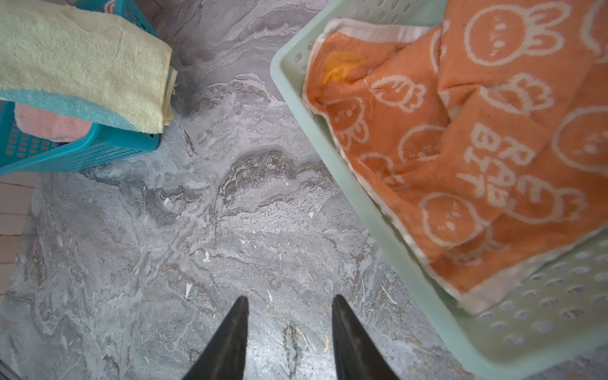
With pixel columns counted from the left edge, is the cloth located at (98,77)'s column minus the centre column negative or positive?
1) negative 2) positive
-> 1
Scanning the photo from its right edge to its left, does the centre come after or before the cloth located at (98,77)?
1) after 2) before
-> 2
